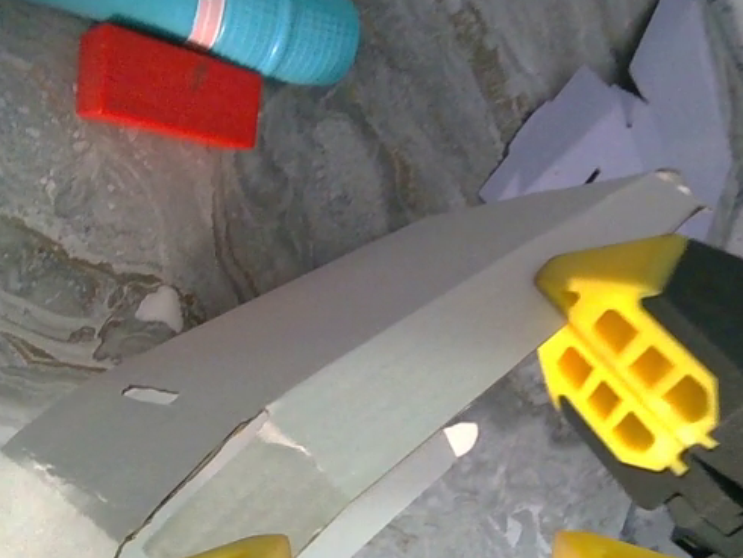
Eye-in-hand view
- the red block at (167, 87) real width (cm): 3
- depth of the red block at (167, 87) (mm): 215
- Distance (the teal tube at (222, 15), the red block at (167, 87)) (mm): 32
